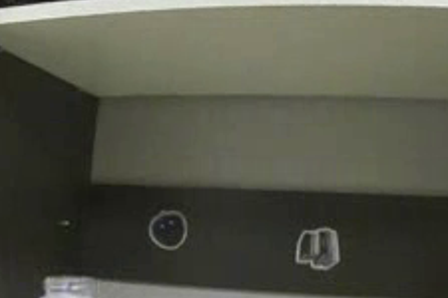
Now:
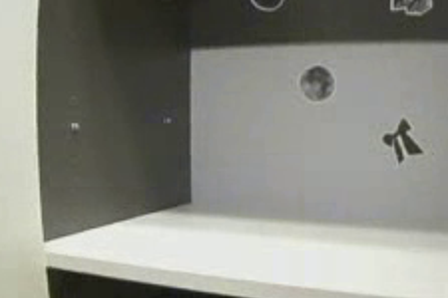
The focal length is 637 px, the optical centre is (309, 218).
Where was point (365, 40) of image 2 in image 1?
[266, 290]
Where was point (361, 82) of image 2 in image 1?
out of view
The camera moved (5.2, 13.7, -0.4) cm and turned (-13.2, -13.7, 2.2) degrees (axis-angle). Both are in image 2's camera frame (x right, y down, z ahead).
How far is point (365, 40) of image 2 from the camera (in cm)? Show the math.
Match in image 1: (266, 290)
Lens distortion: too large to triangulate
Estimated depth ≈ 61.9 cm
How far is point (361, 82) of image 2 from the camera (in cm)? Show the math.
Match in image 1: out of view, so can't triangulate
Estimated depth ≈ 63.1 cm
